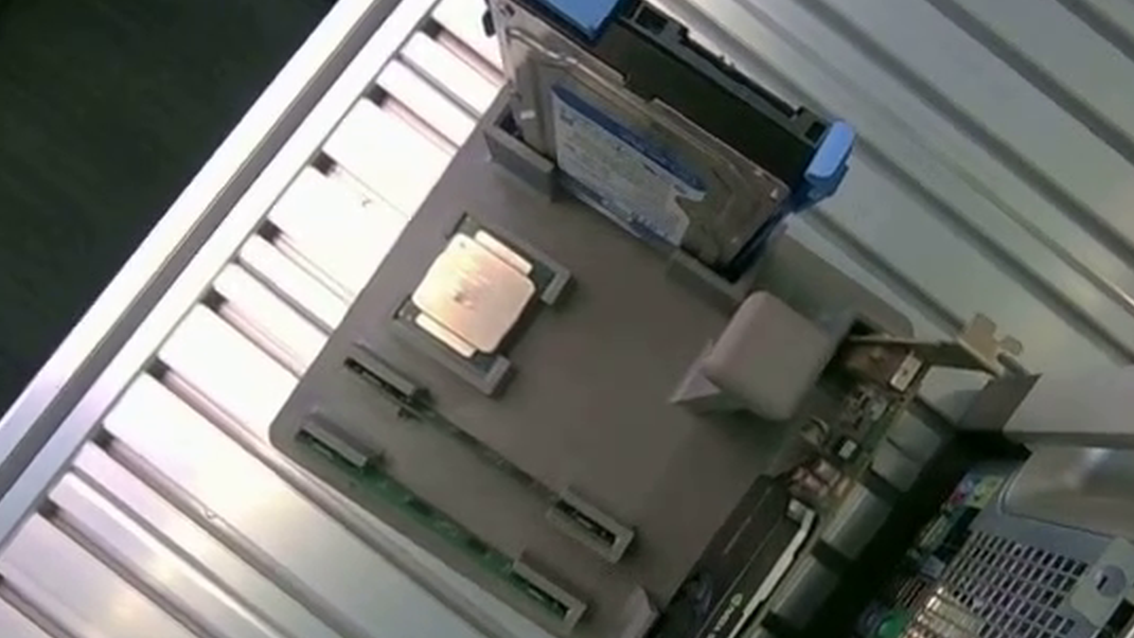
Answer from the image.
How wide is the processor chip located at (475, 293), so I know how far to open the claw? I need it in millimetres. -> 44 millimetres
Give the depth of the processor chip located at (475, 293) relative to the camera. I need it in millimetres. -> 359 millimetres
